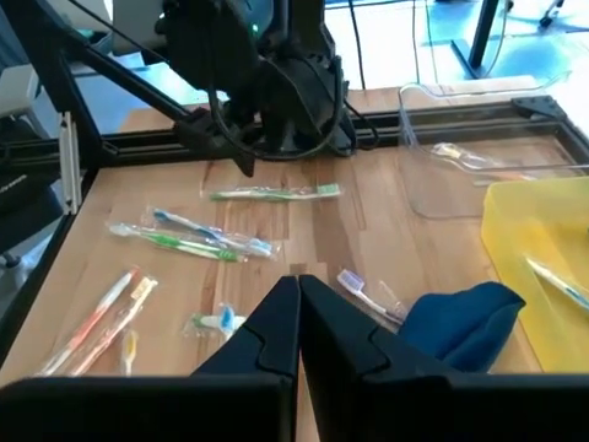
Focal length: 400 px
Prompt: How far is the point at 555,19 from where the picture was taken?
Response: 2.920 metres

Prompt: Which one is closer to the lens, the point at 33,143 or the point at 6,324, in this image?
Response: The point at 6,324

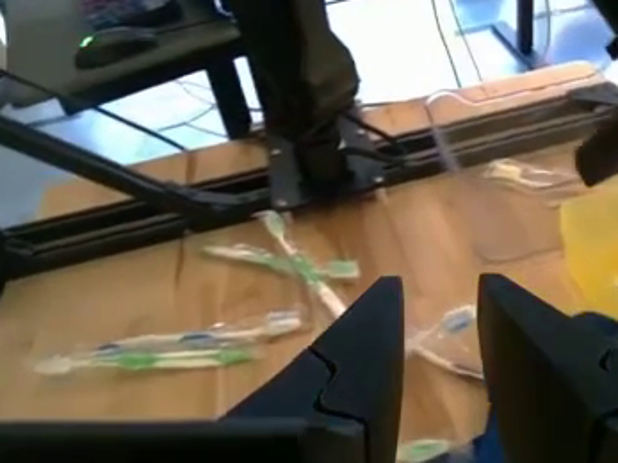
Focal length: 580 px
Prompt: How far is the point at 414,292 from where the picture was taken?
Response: 0.522 metres

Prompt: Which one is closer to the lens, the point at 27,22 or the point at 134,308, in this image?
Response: The point at 134,308

